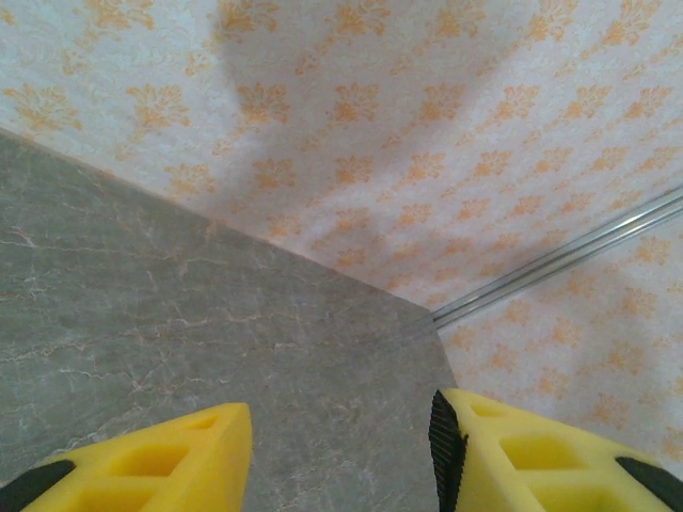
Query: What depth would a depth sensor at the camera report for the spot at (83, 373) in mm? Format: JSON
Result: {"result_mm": 312}
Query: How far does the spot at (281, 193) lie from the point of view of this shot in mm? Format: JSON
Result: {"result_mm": 513}
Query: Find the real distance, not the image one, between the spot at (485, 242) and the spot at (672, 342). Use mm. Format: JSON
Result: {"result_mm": 328}
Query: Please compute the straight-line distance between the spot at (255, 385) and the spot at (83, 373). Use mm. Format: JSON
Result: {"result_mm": 167}
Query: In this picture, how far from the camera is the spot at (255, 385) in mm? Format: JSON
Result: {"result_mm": 433}
